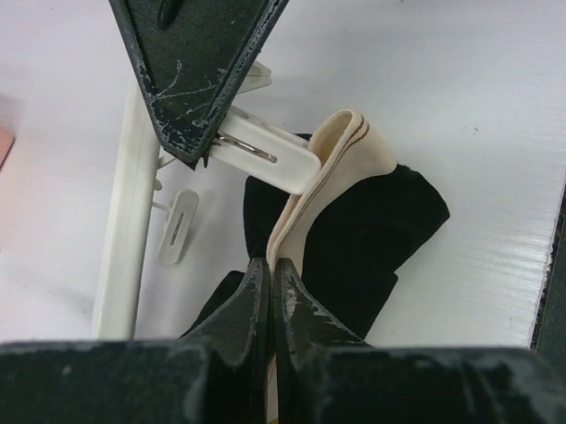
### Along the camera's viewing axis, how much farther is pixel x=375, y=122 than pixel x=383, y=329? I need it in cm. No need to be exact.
4

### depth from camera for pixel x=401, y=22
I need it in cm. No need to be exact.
25

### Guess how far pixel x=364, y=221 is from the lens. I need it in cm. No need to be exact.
19

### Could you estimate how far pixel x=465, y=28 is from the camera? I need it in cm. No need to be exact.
23

